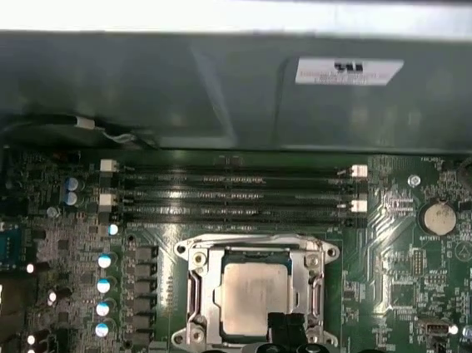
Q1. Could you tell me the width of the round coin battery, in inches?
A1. About 0.8 inches.

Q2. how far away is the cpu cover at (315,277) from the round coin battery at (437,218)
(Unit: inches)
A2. About 3.3 inches.

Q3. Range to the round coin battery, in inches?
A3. About 8.0 inches.

